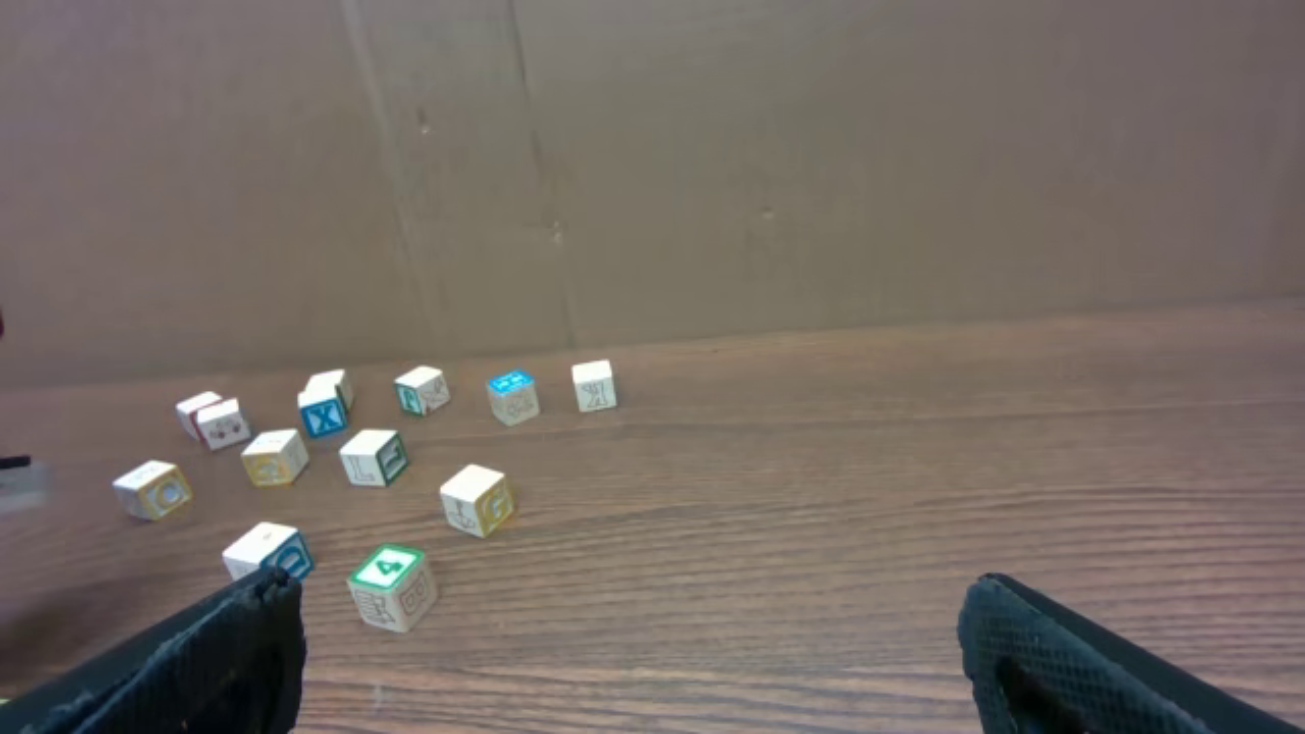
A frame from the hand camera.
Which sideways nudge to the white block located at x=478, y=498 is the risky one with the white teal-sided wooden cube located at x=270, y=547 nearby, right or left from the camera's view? Left.
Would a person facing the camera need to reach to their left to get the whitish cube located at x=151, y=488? No.
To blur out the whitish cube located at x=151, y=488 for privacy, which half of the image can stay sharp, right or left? Right.
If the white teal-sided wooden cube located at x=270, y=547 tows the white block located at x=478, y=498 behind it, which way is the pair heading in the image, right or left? Left.
